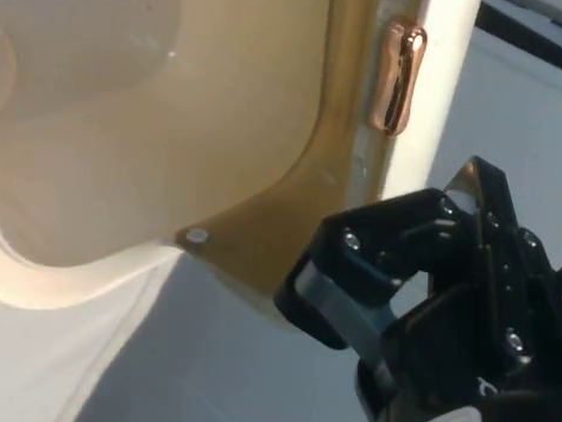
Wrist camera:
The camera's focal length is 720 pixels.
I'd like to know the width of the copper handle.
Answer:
about 0.5 inches
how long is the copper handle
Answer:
about 1.6 inches
